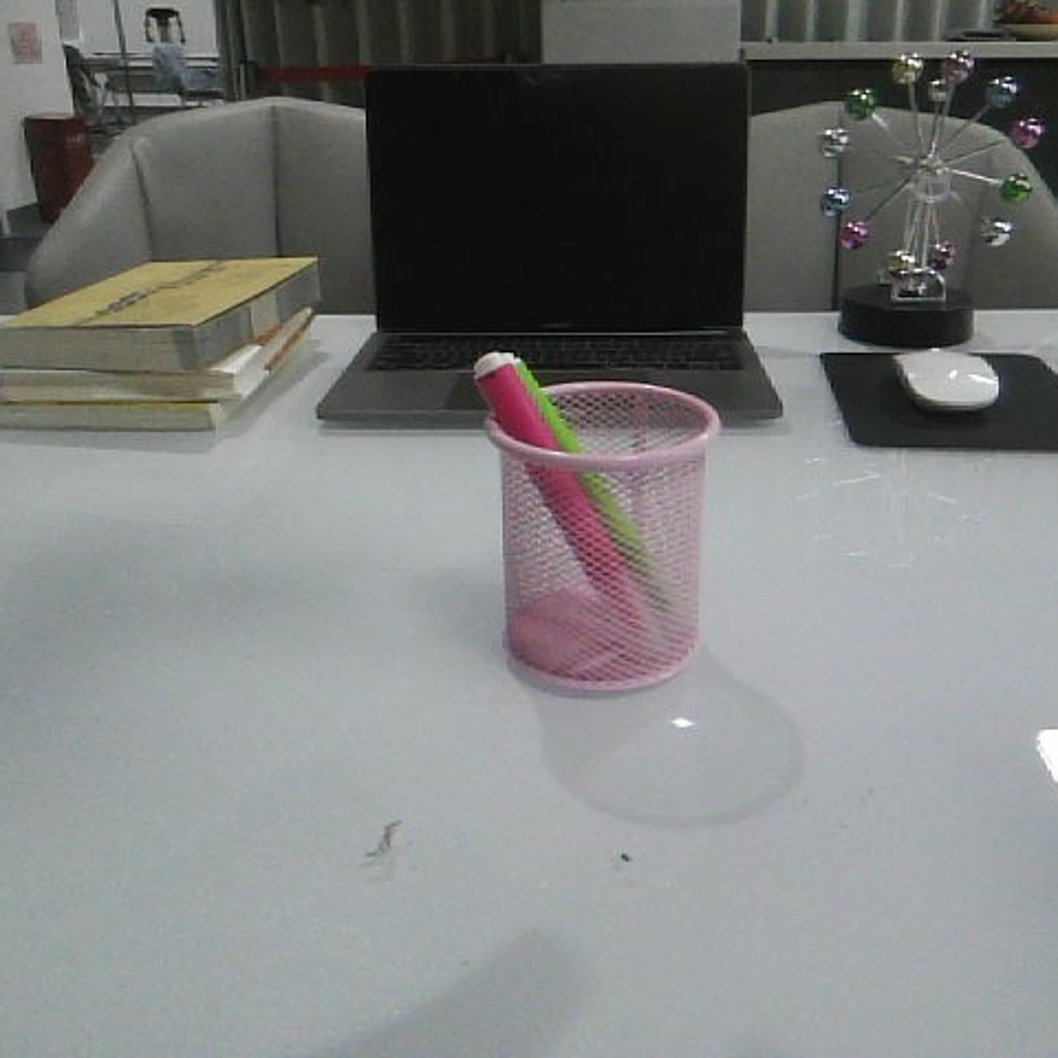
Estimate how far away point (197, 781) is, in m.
0.38
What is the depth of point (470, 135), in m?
0.85
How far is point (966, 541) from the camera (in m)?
0.55
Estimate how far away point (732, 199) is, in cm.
85.9
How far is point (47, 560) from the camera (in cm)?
53.4
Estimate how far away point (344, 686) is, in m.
0.43
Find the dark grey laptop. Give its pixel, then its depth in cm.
(591, 221), 86.6 cm
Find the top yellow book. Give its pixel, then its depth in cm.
(177, 325), 68.0 cm
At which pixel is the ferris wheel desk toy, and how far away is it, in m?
(911, 303), 0.878 m
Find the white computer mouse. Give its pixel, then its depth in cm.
(946, 380), 70.5 cm
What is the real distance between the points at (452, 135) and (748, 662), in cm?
57.6
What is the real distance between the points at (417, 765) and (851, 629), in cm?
19.8
